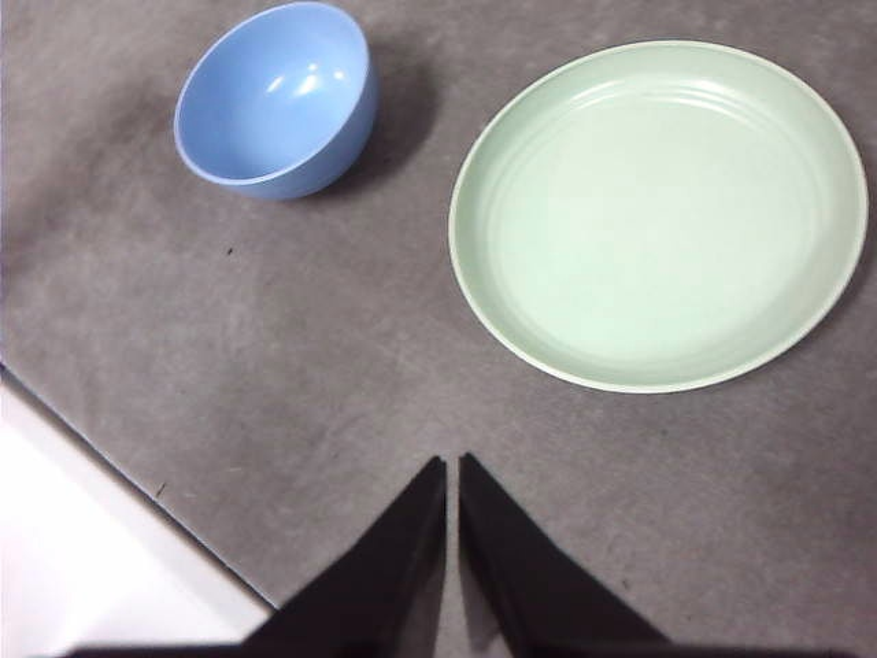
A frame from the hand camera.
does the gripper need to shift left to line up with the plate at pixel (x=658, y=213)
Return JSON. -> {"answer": false}
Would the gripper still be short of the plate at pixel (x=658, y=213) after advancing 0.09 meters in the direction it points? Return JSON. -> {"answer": true}
